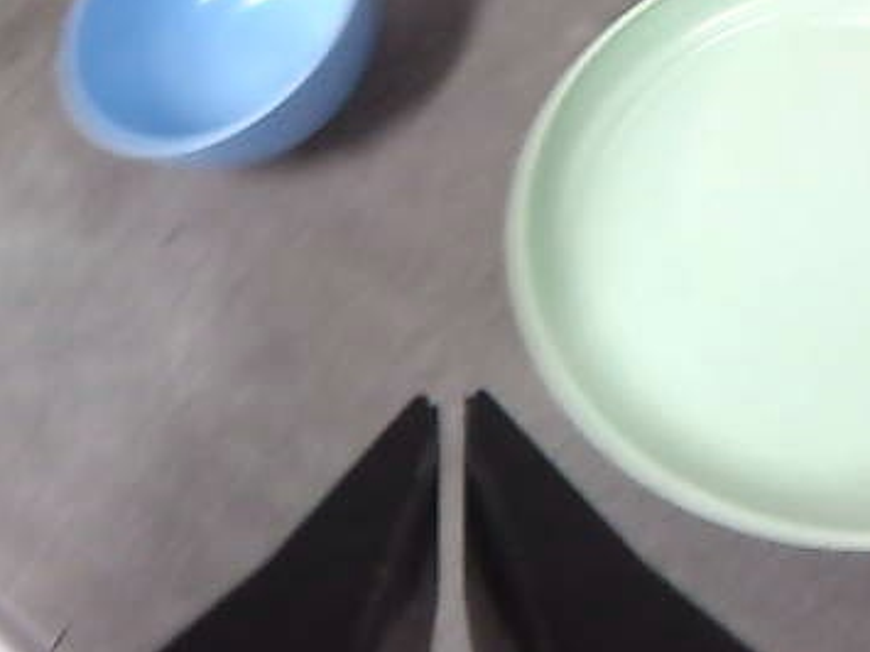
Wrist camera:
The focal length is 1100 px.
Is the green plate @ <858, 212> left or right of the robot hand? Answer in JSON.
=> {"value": "right"}
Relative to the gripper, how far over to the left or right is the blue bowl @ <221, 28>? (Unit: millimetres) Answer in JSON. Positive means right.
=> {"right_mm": -100}
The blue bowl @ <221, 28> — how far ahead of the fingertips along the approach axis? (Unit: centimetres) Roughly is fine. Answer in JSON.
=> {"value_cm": 38}
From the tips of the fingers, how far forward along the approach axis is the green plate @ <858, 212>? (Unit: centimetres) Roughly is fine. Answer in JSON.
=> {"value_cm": 21}
